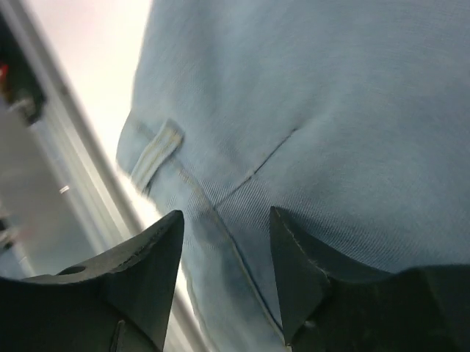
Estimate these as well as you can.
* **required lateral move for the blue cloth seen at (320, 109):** right
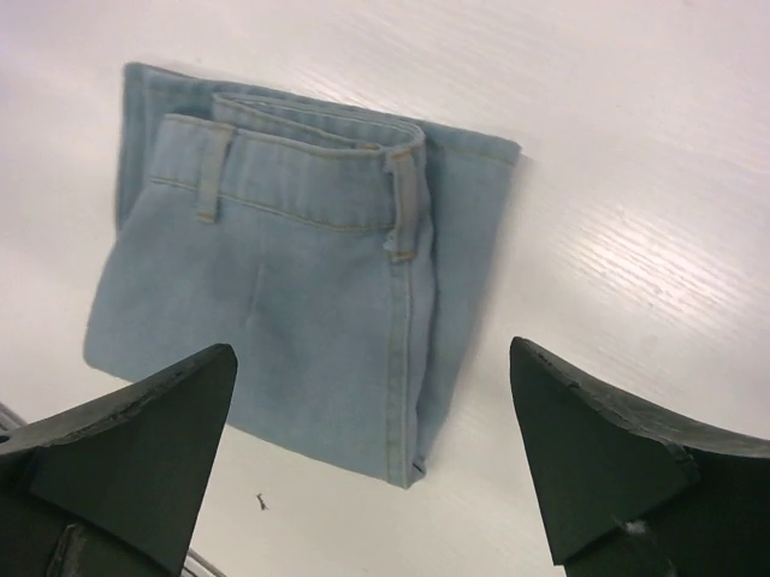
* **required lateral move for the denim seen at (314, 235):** left
